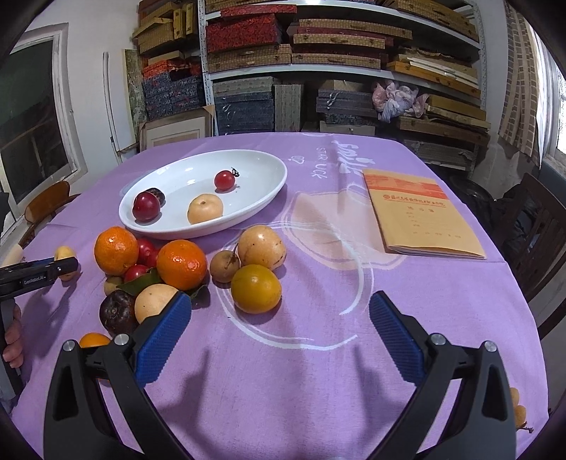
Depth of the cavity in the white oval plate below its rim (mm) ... 29
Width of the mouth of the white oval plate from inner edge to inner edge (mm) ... 247
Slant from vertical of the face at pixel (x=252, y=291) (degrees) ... 51
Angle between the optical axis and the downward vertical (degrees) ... 52
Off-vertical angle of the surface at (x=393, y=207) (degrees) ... 87
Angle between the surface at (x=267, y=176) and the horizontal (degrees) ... 33
